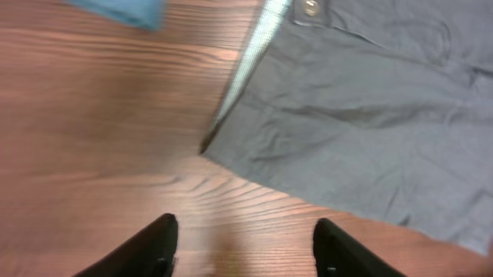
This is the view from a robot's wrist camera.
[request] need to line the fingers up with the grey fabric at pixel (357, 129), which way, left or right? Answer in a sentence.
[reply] From the hand's current position, the grey fabric at pixel (357, 129) is to the right.
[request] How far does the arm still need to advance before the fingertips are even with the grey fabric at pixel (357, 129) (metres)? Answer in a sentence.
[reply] Looking down the gripper's axis, the fingertips are behind the grey fabric at pixel (357, 129) by 0.235m.
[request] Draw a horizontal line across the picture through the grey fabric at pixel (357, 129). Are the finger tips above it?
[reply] No.
